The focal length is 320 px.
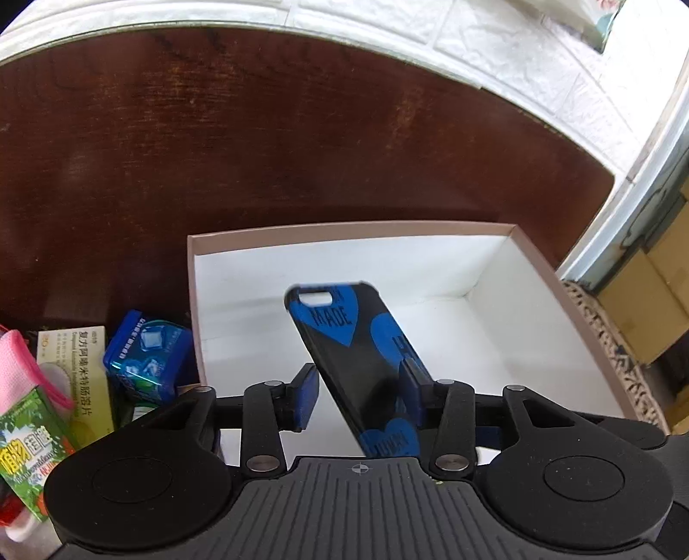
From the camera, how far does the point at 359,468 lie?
0.060m

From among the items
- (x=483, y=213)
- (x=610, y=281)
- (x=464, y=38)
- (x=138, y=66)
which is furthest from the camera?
(x=610, y=281)

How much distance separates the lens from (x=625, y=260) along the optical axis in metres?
0.894

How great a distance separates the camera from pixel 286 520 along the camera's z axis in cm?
4.5

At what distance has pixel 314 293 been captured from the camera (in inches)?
6.51

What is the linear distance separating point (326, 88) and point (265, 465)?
0.169 m

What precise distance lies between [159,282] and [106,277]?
0.133 ft

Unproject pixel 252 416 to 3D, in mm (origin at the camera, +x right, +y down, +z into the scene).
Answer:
(-29, 34, 80)

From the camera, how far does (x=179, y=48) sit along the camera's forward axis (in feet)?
0.320

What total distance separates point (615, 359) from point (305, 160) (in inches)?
22.64

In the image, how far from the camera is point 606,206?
0.519 m

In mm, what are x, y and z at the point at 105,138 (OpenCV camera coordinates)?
(-127, -78, 111)

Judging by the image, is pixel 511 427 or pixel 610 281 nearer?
pixel 511 427

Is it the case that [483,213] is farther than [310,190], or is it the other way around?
[483,213]

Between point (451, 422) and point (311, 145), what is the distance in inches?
6.28

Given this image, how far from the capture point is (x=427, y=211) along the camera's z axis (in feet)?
0.822

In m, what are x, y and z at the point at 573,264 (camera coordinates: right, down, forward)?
(0.511, -0.067, 0.636)

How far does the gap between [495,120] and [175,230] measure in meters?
0.235

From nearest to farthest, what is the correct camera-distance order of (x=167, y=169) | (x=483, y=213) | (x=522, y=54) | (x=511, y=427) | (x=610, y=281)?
1. (x=511, y=427)
2. (x=167, y=169)
3. (x=522, y=54)
4. (x=483, y=213)
5. (x=610, y=281)

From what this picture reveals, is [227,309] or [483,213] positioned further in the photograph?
[483,213]

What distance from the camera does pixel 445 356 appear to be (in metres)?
0.318

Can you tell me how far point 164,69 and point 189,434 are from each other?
0.152 meters

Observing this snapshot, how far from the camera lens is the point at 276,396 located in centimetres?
10.0
